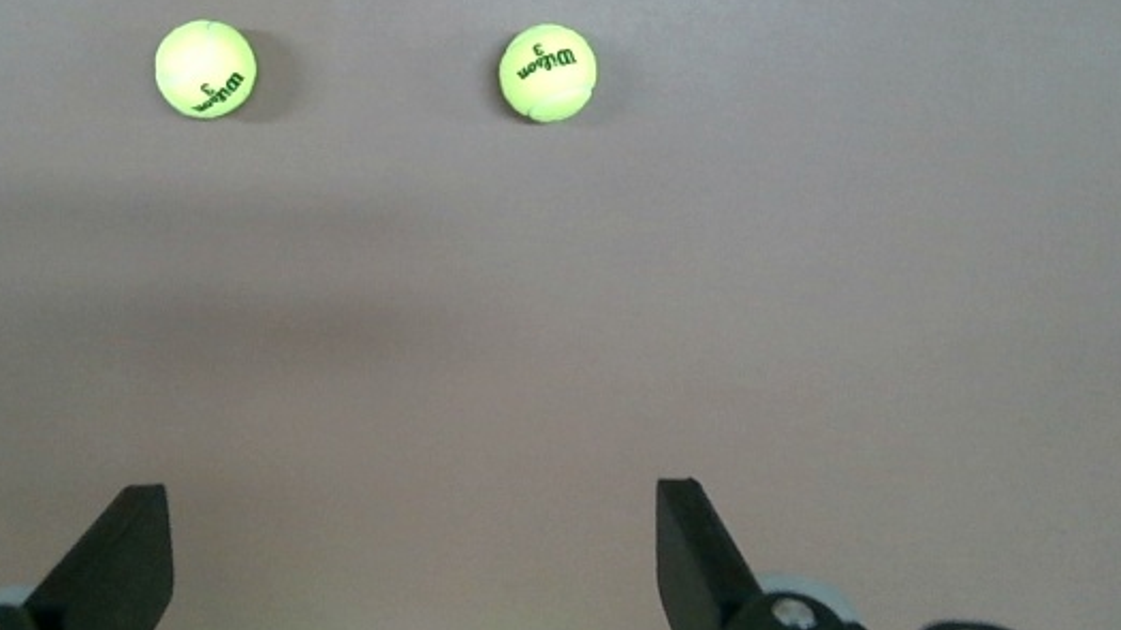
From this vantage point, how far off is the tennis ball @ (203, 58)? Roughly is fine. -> 22 inches
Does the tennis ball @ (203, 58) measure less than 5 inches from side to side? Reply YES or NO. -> YES
